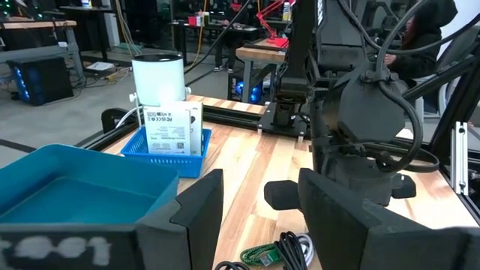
Give the horizontal offset in the image from the fingertips to the small blue basket at pixel x=187, y=164. Give it in inches.
Answer:
left 4.3in
How far forward along the gripper's axis does the small blue basket at pixel x=187, y=164 sit relative to the gripper's fingertips? Give it in inches.
Answer:
11.9in
